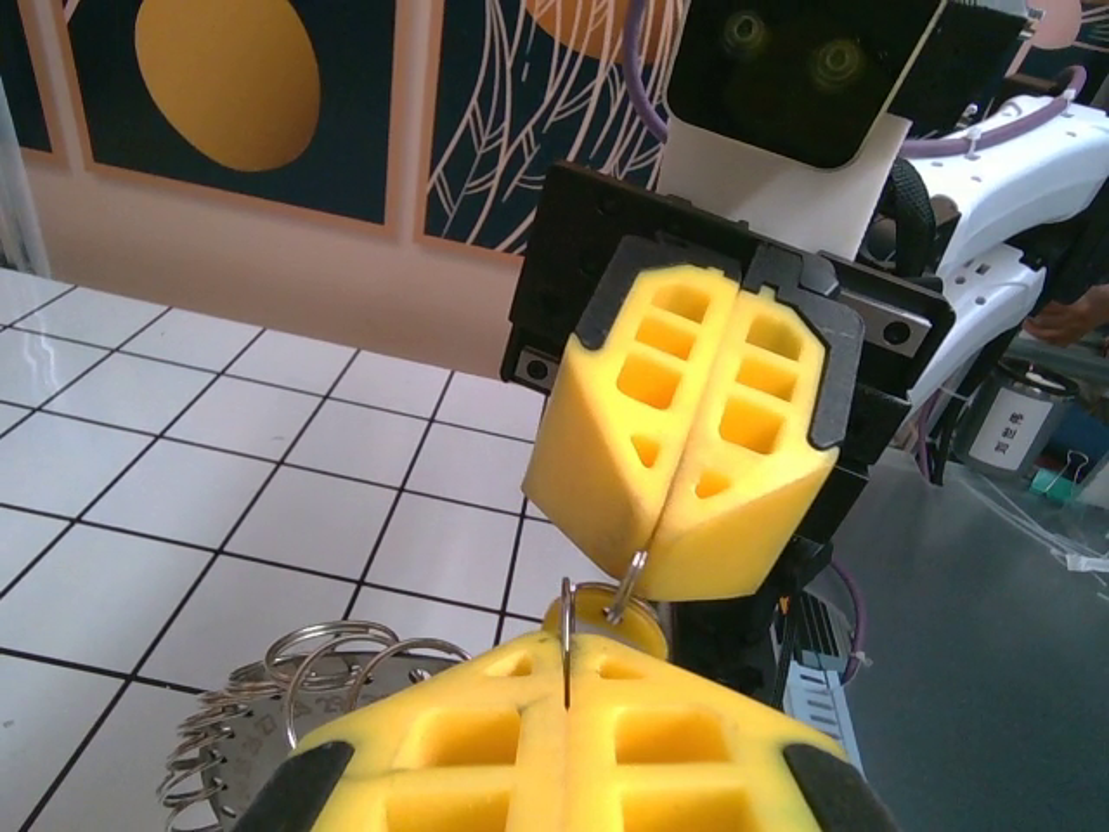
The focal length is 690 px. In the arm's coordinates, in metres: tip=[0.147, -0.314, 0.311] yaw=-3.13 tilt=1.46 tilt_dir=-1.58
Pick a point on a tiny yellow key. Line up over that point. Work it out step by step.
Tiny yellow key: at (621, 611)
Going straight down, the gripper lands: below the image
Gap right in the image ≈ 0.011 m
Gap up in the image ≈ 0.016 m
Image right, in the arm's axes = (cos(yaw), sin(yaw)) = (cos(-3.13), sin(-3.13)) = (-1.000, -0.012)
Image up, in the arm's axes = (-sin(yaw), cos(yaw)) = (0.012, -1.000)
Move = gap right × image right + gap up × image up = 0.011 × (-1.000, -0.012) + 0.016 × (0.012, -1.000) = (-0.011, -0.016) m
New position = tip + move = (0.147, -0.314) + (-0.011, -0.016) = (0.136, -0.330) m
Length of the move = √((-0.011)² + (-0.016)²) = 0.019 m
Lined up already (within 0.02 m)? 0.019 < 0.02, so yes
